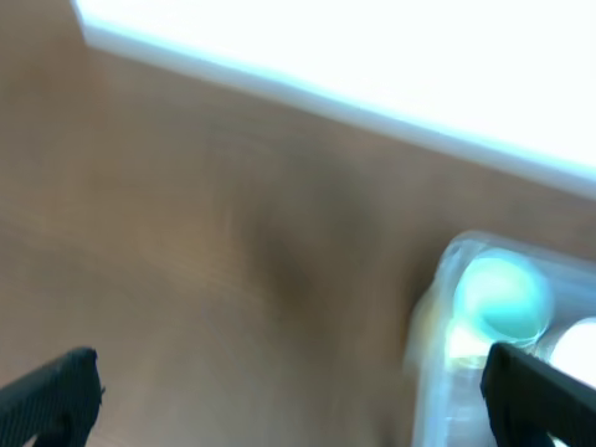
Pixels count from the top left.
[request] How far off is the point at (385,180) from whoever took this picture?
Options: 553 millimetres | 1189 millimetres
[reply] 553 millimetres
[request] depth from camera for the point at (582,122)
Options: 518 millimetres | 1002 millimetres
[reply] 518 millimetres
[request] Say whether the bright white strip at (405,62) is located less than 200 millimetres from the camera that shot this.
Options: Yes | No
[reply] No
